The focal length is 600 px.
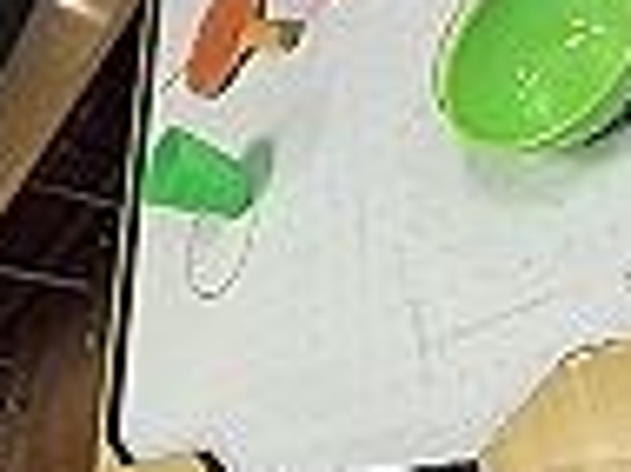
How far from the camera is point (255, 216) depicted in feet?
1.854

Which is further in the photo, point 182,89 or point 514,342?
point 182,89

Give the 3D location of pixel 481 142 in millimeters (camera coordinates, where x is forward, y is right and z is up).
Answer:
(309, 88, 49)

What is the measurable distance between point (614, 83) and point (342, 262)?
0.782ft

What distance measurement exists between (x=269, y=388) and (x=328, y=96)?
0.816 ft

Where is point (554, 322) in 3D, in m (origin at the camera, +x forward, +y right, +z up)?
(0.295, 0.122, -0.044)

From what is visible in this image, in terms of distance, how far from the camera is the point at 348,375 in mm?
411

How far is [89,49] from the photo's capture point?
4.172 feet

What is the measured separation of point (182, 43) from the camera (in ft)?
2.777

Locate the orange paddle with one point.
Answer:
(235,36)

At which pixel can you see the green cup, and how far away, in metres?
(202, 176), 0.543 metres

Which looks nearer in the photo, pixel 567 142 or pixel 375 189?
pixel 567 142

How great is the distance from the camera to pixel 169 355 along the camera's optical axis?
2.092 feet

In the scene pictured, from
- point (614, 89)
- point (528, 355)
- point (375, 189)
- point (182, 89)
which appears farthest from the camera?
point (182, 89)

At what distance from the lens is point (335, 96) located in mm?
510

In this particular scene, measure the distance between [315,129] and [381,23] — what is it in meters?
0.103

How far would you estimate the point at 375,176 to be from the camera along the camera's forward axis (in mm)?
442

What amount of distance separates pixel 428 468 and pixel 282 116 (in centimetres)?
35.5

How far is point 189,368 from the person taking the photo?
1.959 feet
